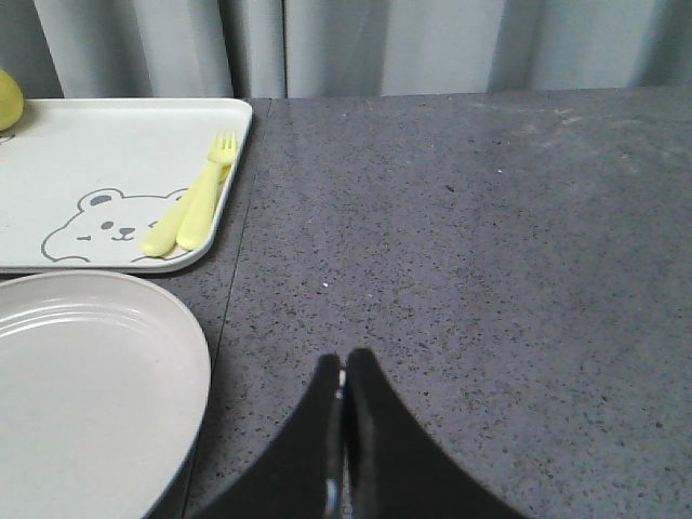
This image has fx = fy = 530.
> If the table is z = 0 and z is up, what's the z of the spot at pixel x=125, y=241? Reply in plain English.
Its height is 0.000 metres.
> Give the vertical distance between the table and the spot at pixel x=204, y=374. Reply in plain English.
Its height is 0.023 metres.
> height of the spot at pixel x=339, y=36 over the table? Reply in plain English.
It's 0.061 metres up.
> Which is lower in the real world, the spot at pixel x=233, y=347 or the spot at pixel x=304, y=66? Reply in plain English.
It's the spot at pixel x=233, y=347.
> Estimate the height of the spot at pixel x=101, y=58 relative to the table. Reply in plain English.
It's 0.043 metres up.
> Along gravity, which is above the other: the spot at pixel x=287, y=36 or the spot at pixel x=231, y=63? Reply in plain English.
The spot at pixel x=287, y=36 is higher.
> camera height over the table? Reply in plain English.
It's 0.252 metres up.
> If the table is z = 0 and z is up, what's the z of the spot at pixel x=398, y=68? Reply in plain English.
Its height is 0.021 metres.
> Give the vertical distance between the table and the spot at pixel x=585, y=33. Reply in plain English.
Its height is 0.054 metres.
